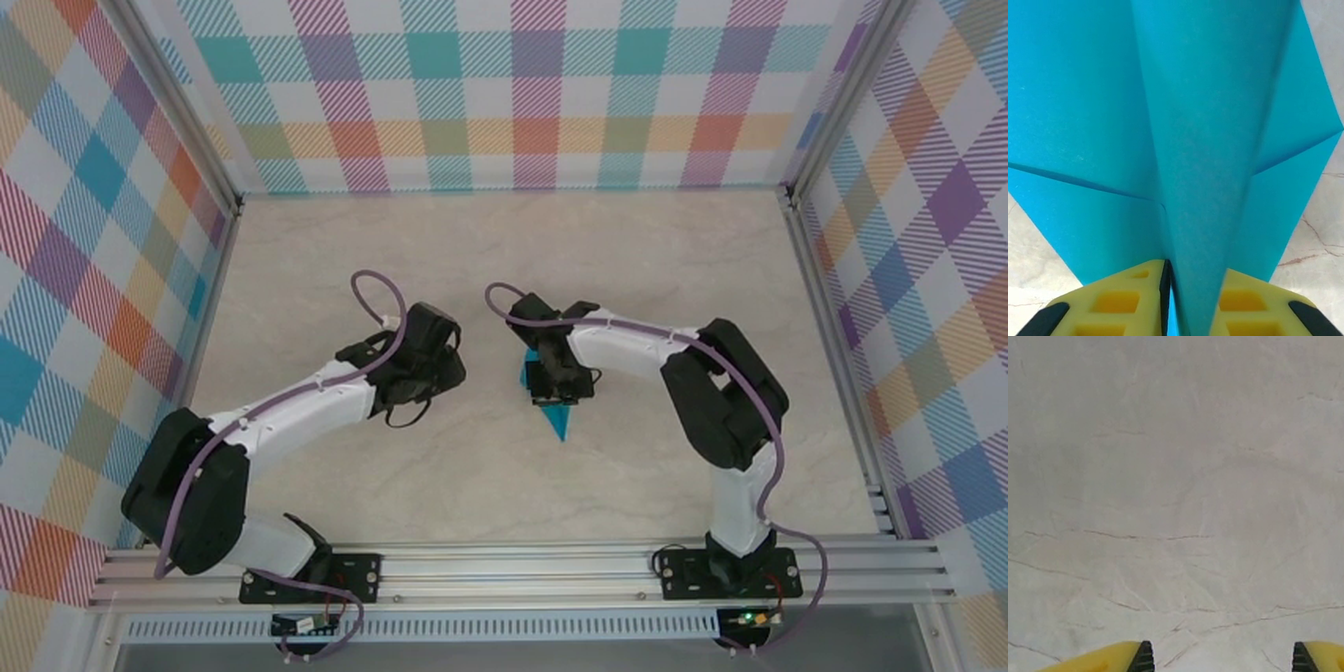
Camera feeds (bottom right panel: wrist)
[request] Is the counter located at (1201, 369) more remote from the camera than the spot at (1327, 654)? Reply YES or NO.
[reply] YES
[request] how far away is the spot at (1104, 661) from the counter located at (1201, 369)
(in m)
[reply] 0.115 metres
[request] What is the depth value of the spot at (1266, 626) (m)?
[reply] 0.180 metres
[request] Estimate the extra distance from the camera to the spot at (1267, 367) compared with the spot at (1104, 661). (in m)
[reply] 0.093 metres
